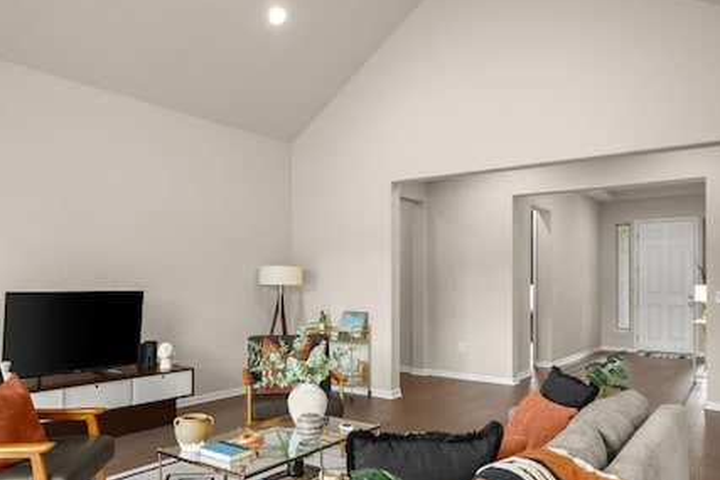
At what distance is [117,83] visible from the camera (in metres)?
5.53

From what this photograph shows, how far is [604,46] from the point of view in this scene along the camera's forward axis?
542 cm

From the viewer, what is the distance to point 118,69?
17.7ft

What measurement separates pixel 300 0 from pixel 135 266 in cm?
290

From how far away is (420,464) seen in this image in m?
1.74

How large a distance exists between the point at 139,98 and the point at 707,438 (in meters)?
5.83

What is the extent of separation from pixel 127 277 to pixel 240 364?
1760mm

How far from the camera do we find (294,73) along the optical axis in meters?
6.50

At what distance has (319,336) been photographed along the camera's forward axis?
22.2ft

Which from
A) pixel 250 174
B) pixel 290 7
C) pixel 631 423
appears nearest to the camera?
pixel 631 423

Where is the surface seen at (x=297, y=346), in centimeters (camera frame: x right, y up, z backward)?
(-42, -71, -400)

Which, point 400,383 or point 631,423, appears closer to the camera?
point 631,423

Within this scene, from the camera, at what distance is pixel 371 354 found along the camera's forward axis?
6.78 metres

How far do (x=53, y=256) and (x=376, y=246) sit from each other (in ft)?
10.8

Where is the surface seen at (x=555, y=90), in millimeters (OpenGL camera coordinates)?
(1726, 1322, -5638)

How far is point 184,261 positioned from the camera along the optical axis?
6189 millimetres

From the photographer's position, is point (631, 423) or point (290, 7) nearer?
point (631, 423)

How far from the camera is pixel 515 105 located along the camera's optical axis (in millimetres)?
5847

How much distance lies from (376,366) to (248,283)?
1.72m

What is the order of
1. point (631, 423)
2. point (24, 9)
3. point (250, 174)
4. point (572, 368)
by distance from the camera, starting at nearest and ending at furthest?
point (631, 423) → point (24, 9) → point (250, 174) → point (572, 368)

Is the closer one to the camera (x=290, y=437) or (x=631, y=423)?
(x=631, y=423)

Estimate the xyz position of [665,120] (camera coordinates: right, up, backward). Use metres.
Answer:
(2.44, 0.95, -5.13)

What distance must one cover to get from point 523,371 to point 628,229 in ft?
13.6
